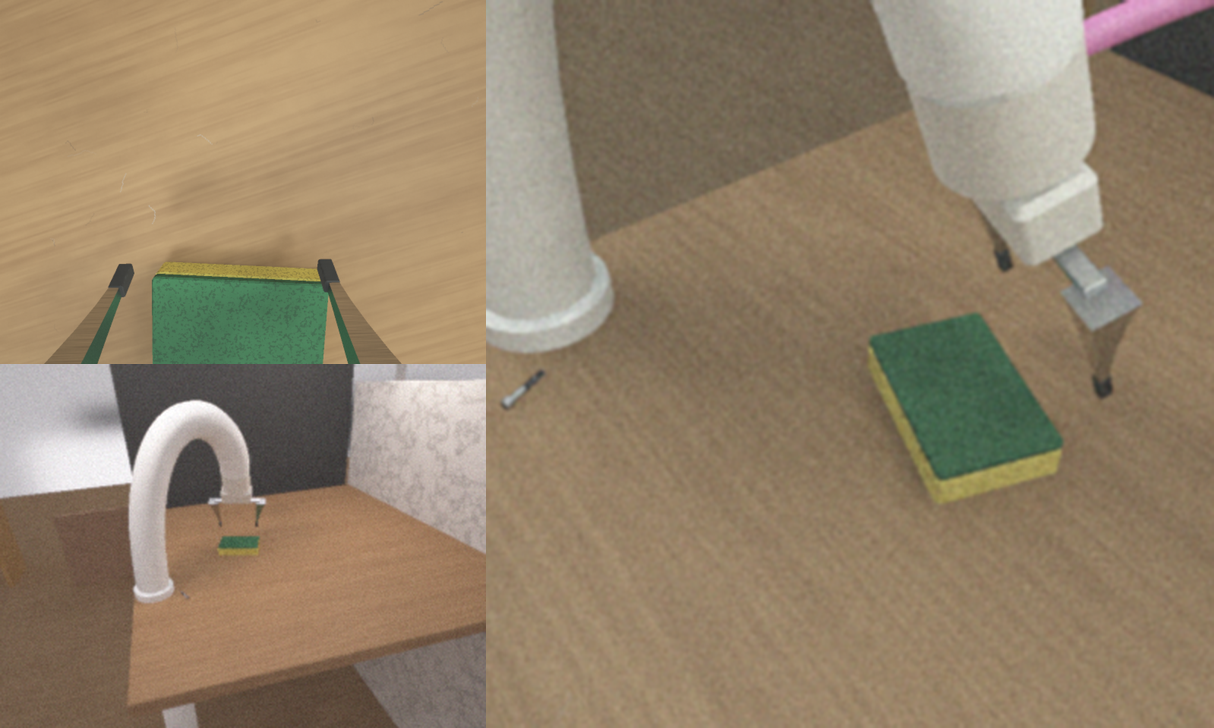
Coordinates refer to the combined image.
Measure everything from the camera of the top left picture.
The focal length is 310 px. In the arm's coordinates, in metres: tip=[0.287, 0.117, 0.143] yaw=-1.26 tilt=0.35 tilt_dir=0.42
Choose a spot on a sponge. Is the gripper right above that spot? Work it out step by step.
Sponge: at (237, 315)
Spot straight below the gripper: (232, 236)
Error right in the picture ≈ 0.004 m
Error up in the picture ≈ -0.043 m
Picture right, in the arm's axes = (cos(yaw), sin(yaw)) = (cos(-1.26), sin(-1.26)) = (0.306, -0.952)
Picture up, in the arm's axes = (-sin(yaw), cos(yaw)) = (0.952, 0.306)
Move = error right × picture right + error up × picture up = 0.004 × (0.306, -0.952) + (-0.043) × (0.952, 0.306) = (-0.040, -0.017) m
Goal = tip + move = (0.287, 0.117) + (-0.040, -0.017) = (0.247, 0.100) m
Length of the move = √((-0.040)² + (-0.017)²) = 0.043 m
Lined up (within 0.02 m)? 0.043 ≥ 0.02, so no
